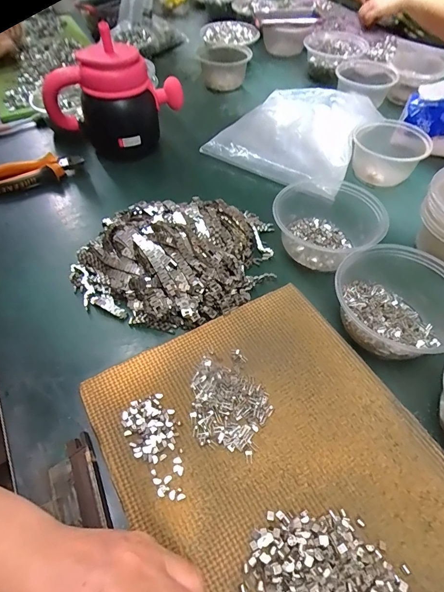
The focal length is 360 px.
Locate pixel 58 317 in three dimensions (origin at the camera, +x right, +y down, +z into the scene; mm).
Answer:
(-188, 24, 407)

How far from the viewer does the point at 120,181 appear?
0.60 m

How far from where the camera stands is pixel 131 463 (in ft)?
0.99

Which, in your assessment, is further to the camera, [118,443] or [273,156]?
[273,156]

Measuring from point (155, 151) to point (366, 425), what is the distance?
0.53 meters

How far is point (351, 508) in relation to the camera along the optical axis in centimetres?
28.9

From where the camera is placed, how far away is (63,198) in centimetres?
54.4

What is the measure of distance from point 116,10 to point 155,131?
1.351 feet

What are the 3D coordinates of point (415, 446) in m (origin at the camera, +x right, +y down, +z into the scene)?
(0.174, 0.135, 0.320)

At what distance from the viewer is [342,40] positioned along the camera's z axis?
825mm

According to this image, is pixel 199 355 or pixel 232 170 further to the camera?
pixel 232 170

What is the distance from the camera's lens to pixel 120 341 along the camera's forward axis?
39.0cm

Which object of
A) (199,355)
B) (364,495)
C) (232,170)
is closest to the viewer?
(364,495)

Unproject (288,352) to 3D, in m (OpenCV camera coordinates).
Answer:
(0.070, 0.060, 0.376)

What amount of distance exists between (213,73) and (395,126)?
0.36 meters

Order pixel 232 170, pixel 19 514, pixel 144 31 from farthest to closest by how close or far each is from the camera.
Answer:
pixel 144 31 → pixel 232 170 → pixel 19 514

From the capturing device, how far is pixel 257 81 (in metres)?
0.81

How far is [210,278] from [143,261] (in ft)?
0.25

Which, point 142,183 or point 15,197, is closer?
point 15,197

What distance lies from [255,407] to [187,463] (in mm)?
79

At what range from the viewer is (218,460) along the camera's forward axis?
30.9 cm

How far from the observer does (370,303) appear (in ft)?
1.30

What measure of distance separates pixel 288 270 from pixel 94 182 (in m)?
0.35
